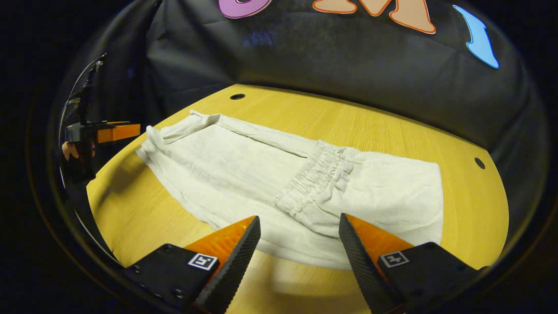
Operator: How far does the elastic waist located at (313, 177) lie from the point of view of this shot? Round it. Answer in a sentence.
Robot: Seen from the camera, the elastic waist located at (313, 177) lies at a depth of 21 centimetres.
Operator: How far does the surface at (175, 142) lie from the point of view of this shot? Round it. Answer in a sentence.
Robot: Seen from the camera, the surface at (175, 142) lies at a depth of 36 centimetres.
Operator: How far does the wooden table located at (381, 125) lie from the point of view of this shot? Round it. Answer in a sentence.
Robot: Seen from the camera, the wooden table located at (381, 125) lies at a depth of 39 centimetres.
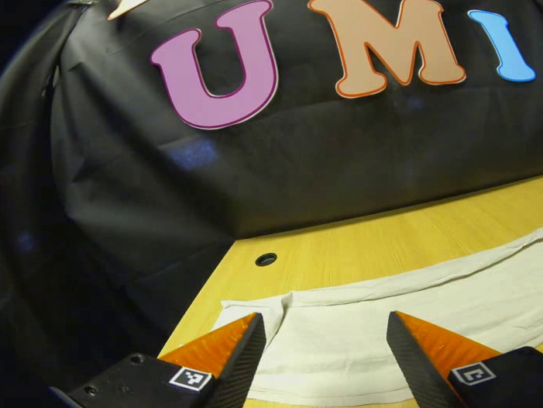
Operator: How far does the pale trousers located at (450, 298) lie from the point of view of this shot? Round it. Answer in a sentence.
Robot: Seen from the camera, the pale trousers located at (450, 298) lies at a depth of 24 centimetres.
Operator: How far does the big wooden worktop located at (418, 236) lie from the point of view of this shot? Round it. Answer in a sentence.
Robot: Seen from the camera, the big wooden worktop located at (418, 236) lies at a depth of 43 centimetres.
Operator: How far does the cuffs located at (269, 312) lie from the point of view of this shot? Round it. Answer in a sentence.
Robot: Seen from the camera, the cuffs located at (269, 312) lies at a depth of 36 centimetres.
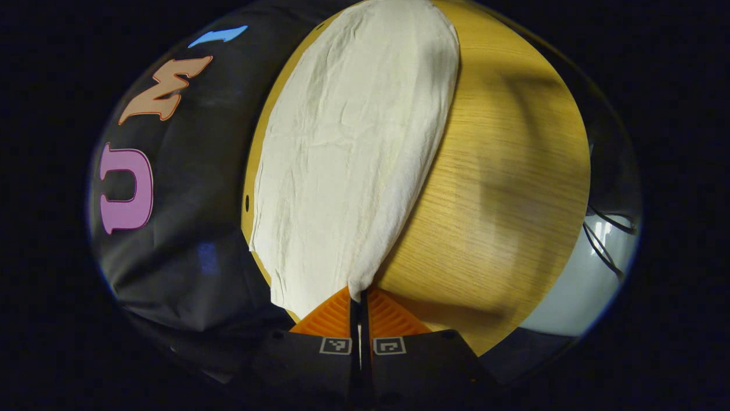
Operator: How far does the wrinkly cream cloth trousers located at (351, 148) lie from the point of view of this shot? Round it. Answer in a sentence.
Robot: Seen from the camera, the wrinkly cream cloth trousers located at (351, 148) lies at a depth of 15 centimetres.
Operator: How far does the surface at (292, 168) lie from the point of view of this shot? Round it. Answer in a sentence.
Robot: Seen from the camera, the surface at (292, 168) lies at a depth of 22 centimetres.
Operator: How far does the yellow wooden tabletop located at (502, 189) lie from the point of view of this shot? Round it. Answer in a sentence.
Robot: Seen from the camera, the yellow wooden tabletop located at (502, 189) lies at a depth of 8 centimetres.
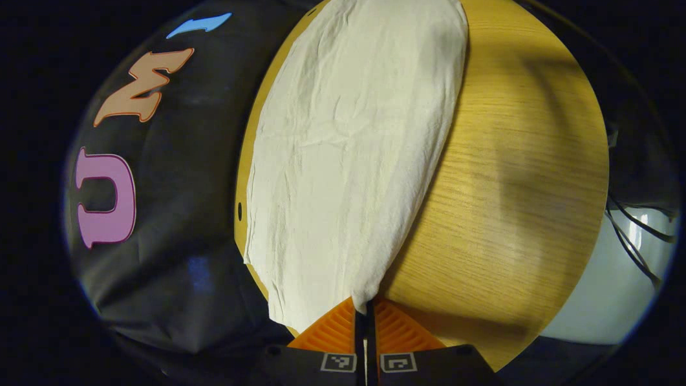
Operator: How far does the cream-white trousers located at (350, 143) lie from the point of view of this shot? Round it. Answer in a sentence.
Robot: Seen from the camera, the cream-white trousers located at (350, 143) lies at a depth of 16 centimetres.
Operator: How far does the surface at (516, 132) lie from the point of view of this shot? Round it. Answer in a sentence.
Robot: Seen from the camera, the surface at (516, 132) lies at a depth of 7 centimetres.
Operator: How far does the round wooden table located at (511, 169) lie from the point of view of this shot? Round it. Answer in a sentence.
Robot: Seen from the camera, the round wooden table located at (511, 169) lies at a depth of 7 centimetres.
